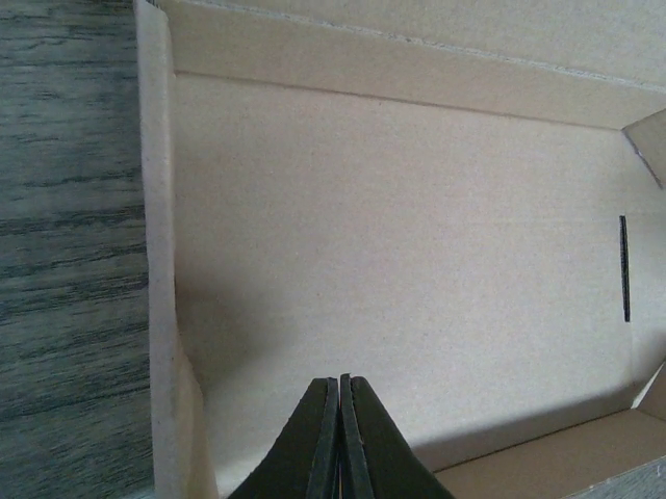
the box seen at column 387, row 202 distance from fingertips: 67mm.
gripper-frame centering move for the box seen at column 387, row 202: 16mm to the right / 30mm up.
